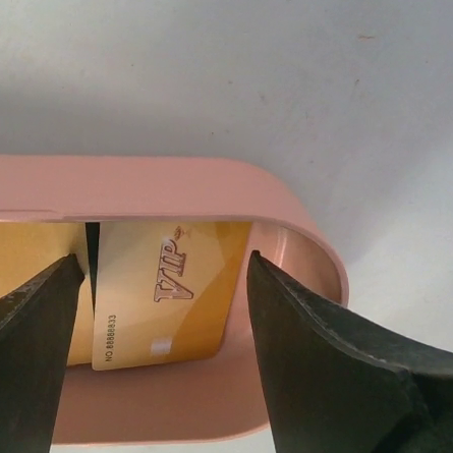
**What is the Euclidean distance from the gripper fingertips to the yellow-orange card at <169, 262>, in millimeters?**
Approximately 3mm

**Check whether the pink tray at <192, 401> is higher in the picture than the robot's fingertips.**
No

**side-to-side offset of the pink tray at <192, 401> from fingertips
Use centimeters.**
Right 1.2cm

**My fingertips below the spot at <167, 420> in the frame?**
No

